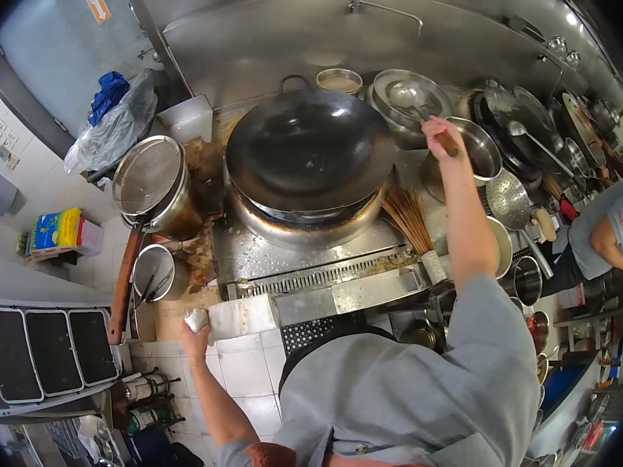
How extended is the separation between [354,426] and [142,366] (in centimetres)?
160.2

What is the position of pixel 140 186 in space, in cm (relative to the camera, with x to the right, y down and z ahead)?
(-46.5, -13.0, 52.0)

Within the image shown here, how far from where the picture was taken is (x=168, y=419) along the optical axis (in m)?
0.884

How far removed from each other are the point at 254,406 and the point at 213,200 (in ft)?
3.882

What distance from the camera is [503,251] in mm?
556

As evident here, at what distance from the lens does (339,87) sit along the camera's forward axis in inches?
33.60

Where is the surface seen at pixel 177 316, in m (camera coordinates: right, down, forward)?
(-0.381, 0.237, 0.575)

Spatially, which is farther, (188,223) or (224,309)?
(188,223)

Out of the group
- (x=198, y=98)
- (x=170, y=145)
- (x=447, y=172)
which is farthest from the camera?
(x=198, y=98)

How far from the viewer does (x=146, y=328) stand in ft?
1.810

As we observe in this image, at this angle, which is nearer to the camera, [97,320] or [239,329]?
[239,329]

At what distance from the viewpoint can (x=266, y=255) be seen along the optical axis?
719mm

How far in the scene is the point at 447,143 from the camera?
0.351 meters

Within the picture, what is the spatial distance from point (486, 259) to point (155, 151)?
2.612 ft

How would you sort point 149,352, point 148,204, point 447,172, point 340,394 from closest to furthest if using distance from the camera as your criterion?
point 340,394 → point 447,172 → point 148,204 → point 149,352

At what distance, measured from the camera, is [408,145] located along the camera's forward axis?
2.571 ft

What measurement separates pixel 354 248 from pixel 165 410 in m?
1.395

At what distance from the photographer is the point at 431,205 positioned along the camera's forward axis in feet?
2.233

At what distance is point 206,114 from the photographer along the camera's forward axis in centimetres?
84.2

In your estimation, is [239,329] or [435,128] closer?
[435,128]

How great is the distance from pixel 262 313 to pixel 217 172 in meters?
0.496

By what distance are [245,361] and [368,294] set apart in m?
0.953

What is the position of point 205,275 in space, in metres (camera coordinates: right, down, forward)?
(-0.299, 0.119, 0.623)
